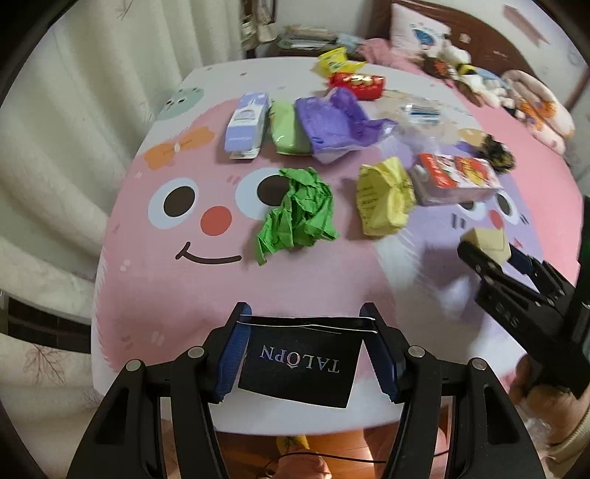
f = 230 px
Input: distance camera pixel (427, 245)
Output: 0.222 m.
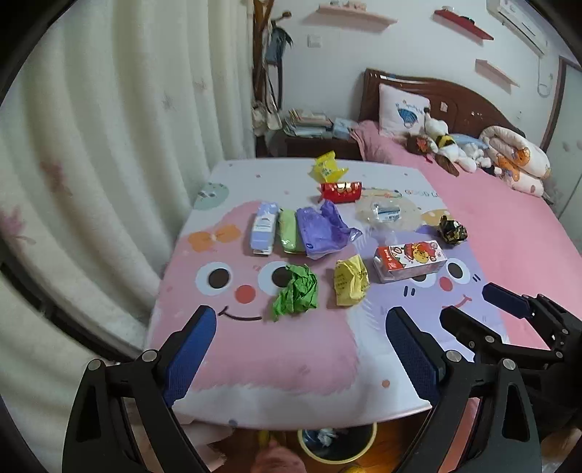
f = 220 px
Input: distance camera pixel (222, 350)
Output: 0.269 m.
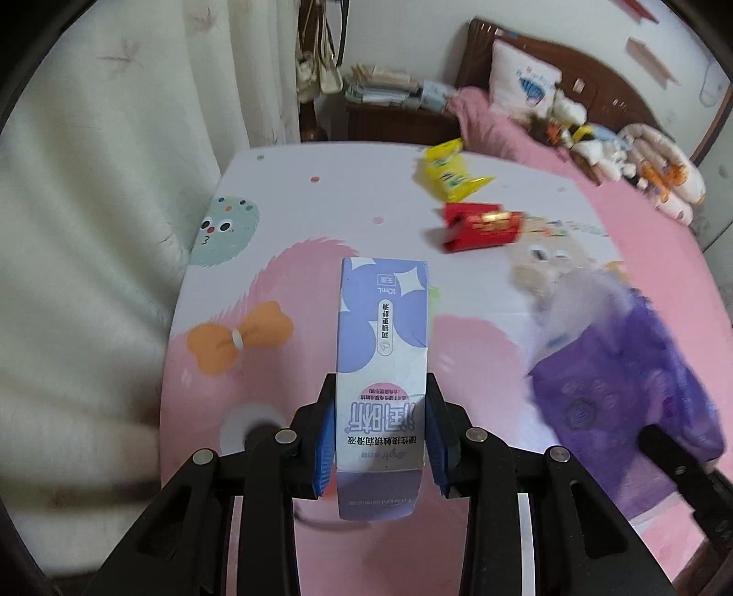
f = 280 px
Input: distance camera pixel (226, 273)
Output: 0.284 m.
